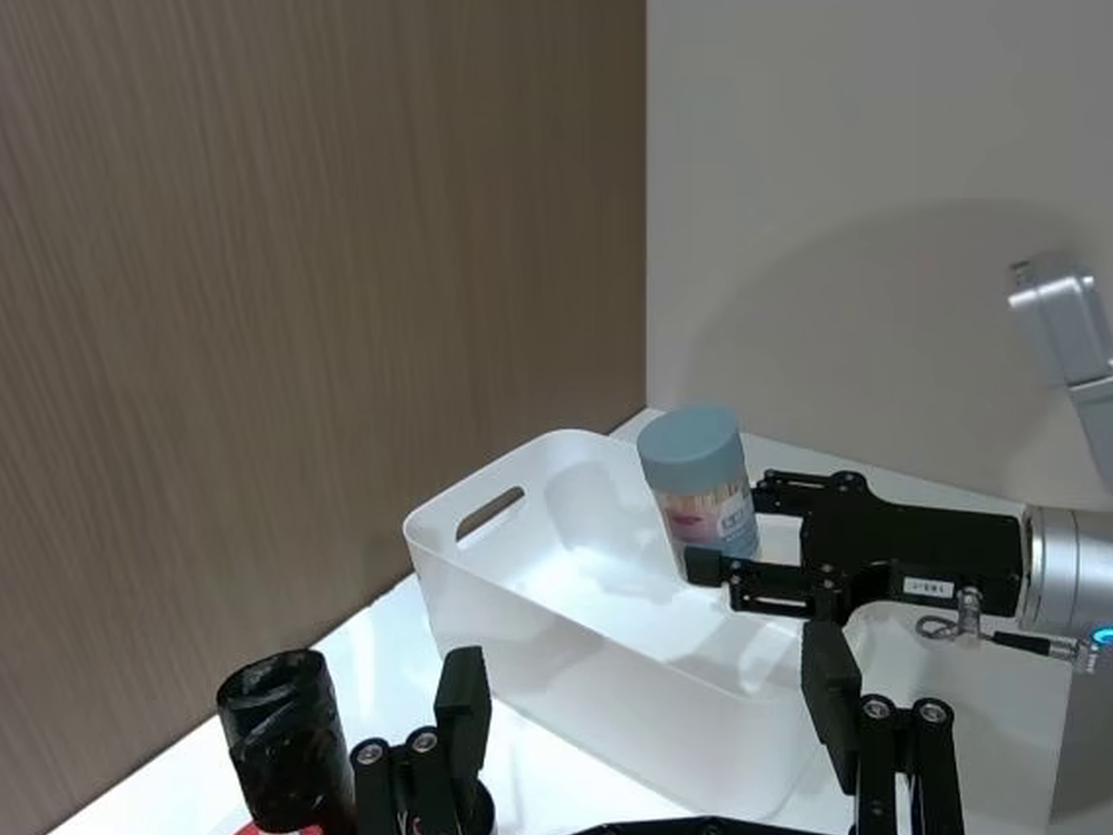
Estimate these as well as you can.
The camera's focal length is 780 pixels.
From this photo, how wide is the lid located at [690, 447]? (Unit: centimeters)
About 4.7 centimeters.

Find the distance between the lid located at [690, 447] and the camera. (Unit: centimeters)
It's roughly 35.5 centimeters from the lens.

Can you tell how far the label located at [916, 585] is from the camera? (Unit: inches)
Roughly 13.7 inches from the viewpoint.

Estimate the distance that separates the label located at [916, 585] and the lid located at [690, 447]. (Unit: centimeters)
Roughly 11.9 centimeters in a straight line.

